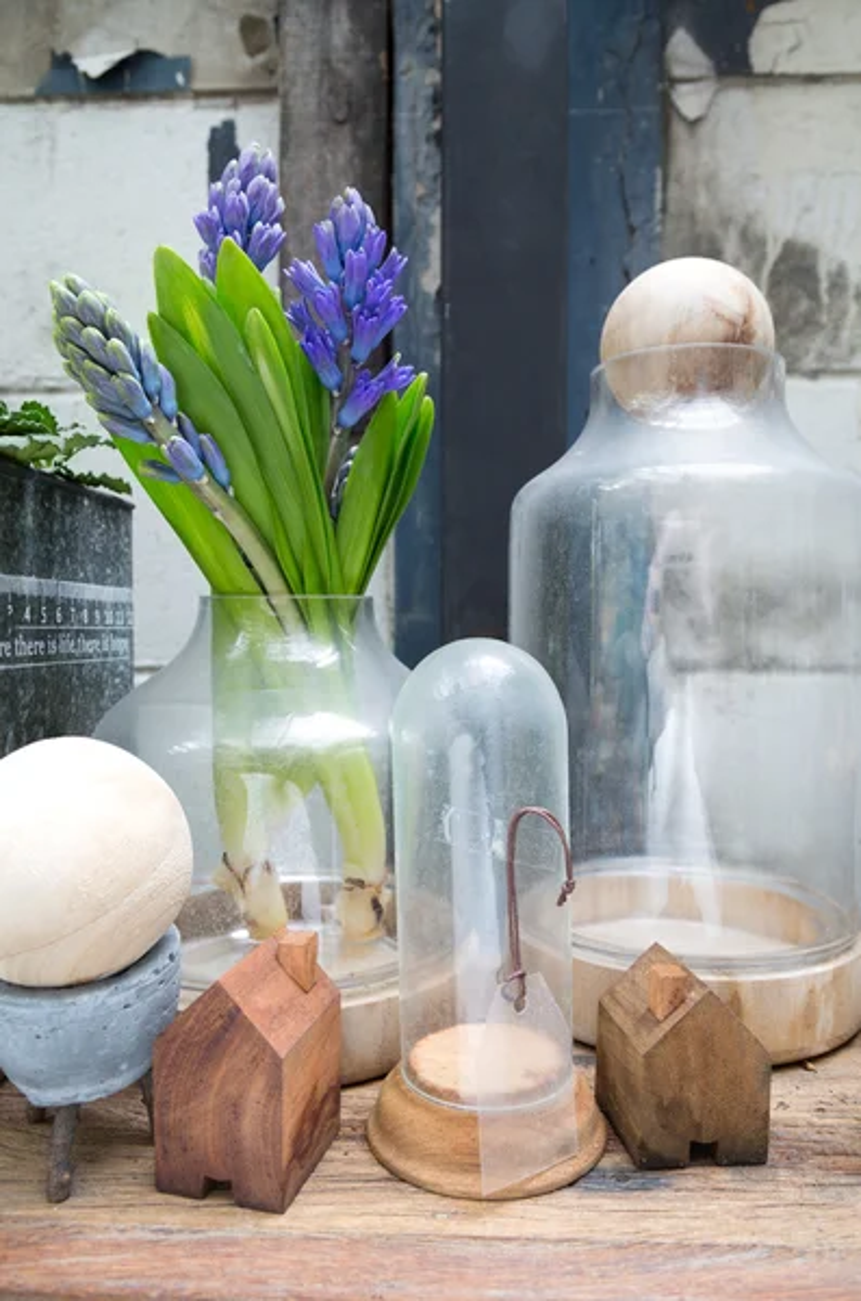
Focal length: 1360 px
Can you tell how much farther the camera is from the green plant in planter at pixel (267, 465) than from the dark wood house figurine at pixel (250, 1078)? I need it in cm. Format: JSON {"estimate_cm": 9.6}
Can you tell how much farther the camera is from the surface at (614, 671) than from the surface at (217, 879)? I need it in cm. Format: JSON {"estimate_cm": 8.3}
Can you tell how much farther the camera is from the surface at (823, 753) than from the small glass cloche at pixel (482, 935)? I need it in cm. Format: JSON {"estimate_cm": 9.8}
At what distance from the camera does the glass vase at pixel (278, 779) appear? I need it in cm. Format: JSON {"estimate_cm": 48.2}
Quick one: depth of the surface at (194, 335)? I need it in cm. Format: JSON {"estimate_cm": 48.2}
